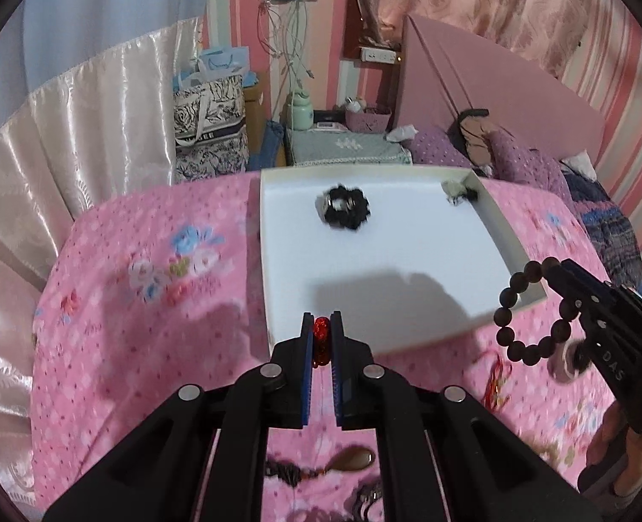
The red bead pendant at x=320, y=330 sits 111 millimeters from the camera.
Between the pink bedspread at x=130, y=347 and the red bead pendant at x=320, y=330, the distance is 221 millimeters.
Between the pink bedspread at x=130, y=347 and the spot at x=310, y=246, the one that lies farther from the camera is the spot at x=310, y=246.
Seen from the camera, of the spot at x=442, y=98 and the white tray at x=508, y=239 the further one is the spot at x=442, y=98.
